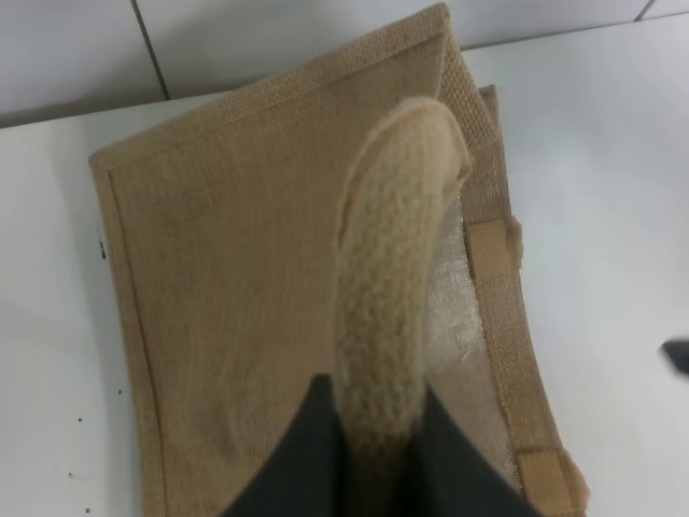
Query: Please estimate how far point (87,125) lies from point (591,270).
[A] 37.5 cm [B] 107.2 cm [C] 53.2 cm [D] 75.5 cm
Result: [A]
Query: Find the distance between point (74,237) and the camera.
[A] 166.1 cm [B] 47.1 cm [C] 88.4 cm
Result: [B]
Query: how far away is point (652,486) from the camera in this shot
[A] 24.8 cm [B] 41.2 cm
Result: [B]
